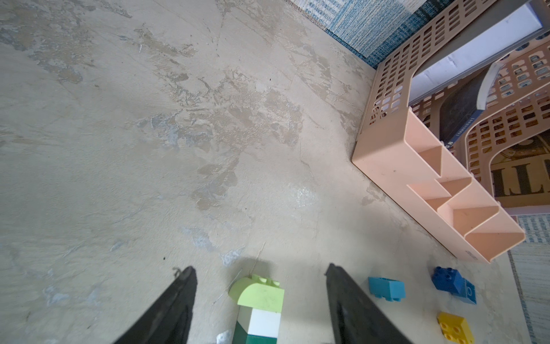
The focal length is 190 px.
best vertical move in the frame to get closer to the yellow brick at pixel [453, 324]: down
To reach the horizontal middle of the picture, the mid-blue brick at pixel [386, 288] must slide left.
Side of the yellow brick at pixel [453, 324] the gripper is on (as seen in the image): left
